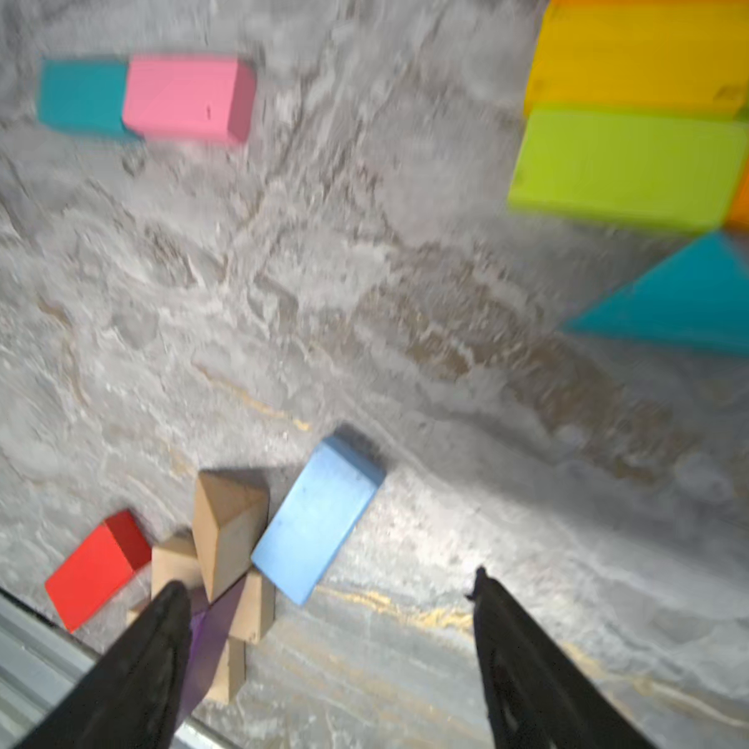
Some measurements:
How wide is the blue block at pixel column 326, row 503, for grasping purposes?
about 2.9 centimetres
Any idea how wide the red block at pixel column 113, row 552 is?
about 3.0 centimetres
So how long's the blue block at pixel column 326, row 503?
about 6.4 centimetres
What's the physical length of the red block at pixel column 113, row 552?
about 6.3 centimetres
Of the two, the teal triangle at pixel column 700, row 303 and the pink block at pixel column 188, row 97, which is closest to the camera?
the teal triangle
